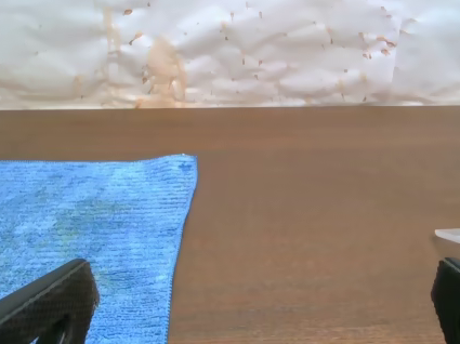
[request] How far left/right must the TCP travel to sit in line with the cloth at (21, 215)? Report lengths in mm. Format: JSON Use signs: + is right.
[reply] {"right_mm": -257}
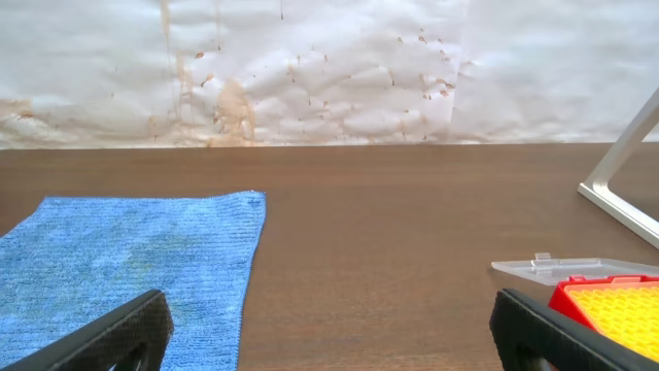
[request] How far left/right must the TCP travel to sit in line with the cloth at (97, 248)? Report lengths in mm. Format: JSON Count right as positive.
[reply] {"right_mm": -260}
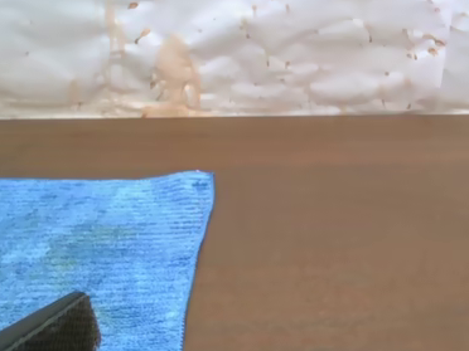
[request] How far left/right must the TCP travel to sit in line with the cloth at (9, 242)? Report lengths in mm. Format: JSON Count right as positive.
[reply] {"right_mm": -258}
